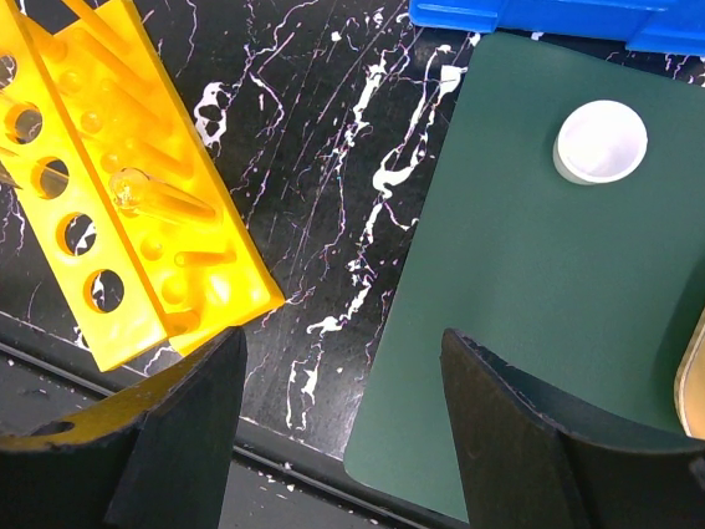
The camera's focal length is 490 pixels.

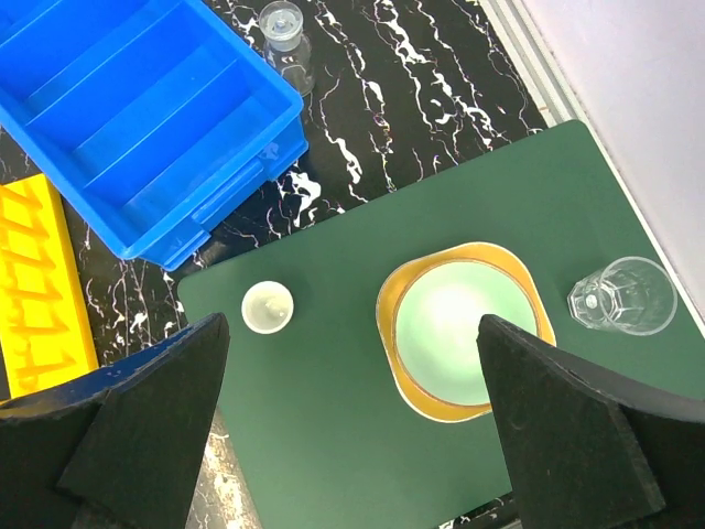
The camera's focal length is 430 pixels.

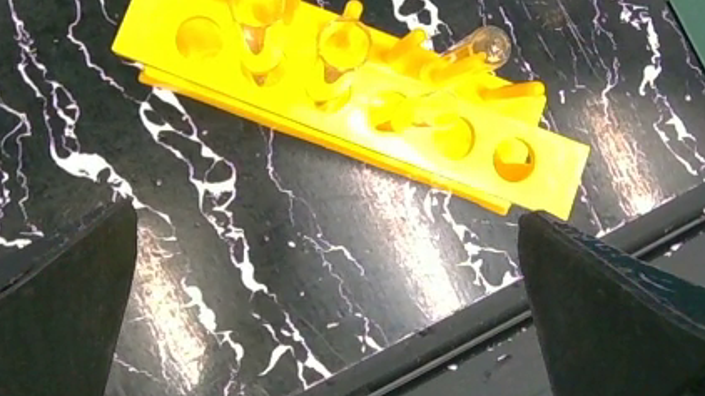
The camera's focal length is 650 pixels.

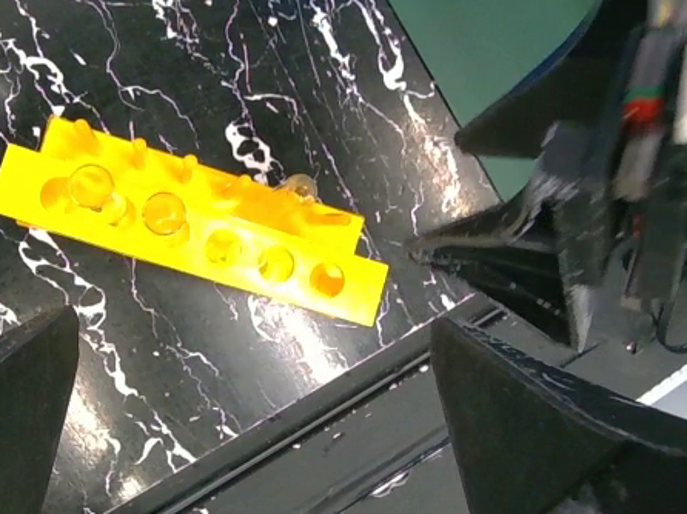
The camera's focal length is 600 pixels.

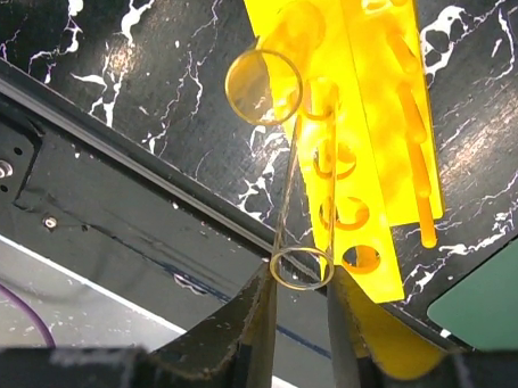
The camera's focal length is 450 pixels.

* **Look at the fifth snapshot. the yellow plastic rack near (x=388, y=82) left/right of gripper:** Right
